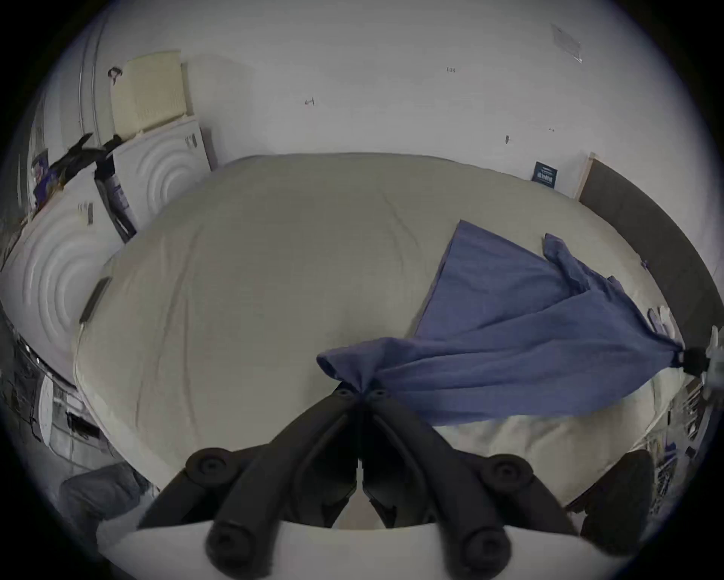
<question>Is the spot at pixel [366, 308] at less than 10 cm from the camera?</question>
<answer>no</answer>
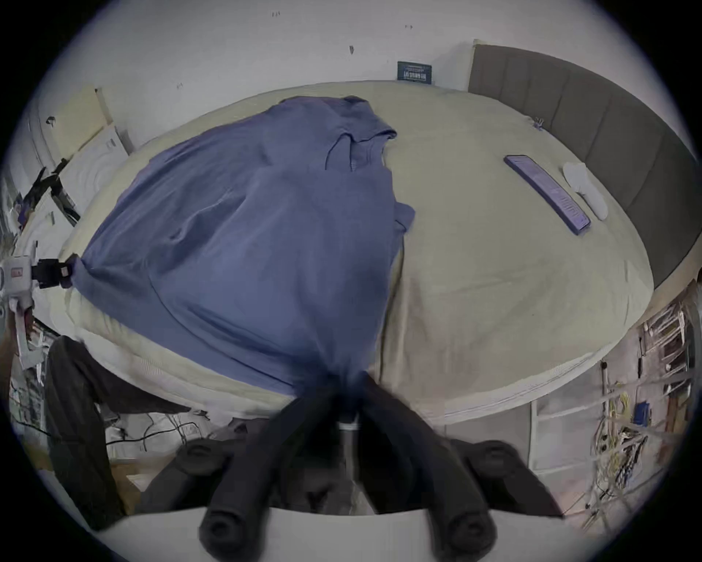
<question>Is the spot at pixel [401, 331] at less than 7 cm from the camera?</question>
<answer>no</answer>
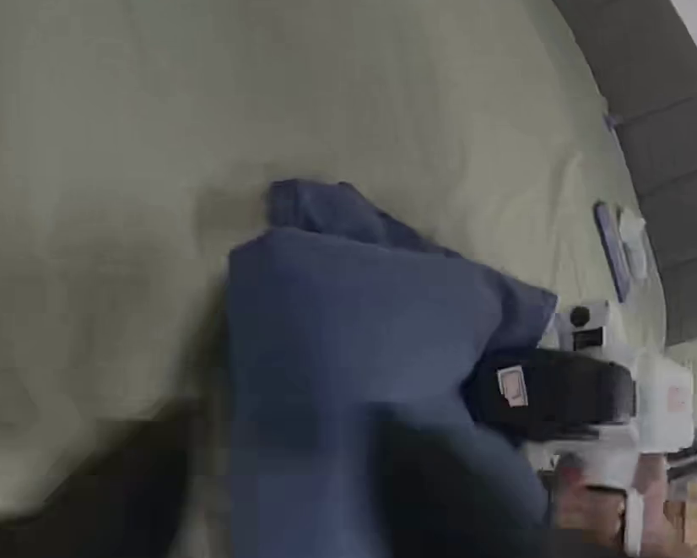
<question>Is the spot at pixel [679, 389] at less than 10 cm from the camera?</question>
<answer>no</answer>
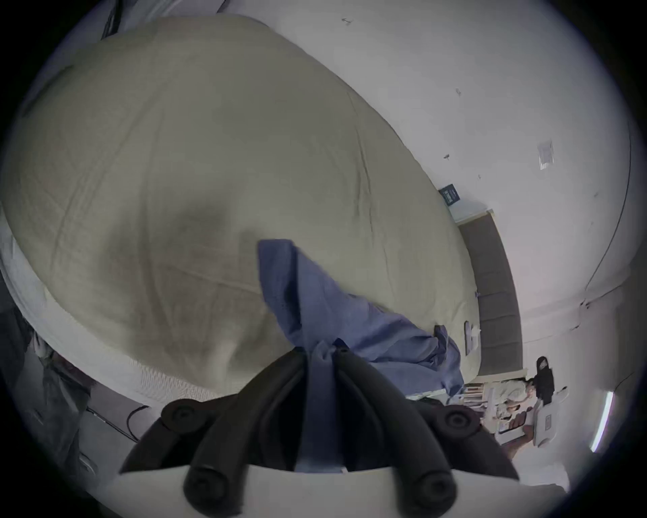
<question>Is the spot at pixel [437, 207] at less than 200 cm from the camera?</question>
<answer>yes</answer>
